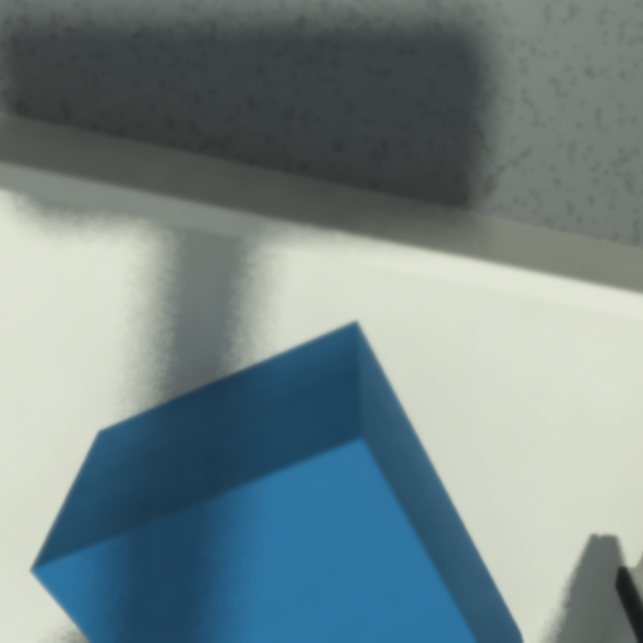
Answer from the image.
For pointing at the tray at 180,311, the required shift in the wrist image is up.
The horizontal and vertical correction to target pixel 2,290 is 0.040 metres left and 0.044 metres up.
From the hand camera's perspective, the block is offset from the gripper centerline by 0.029 metres up.
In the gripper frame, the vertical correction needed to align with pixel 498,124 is 0.068 metres up.
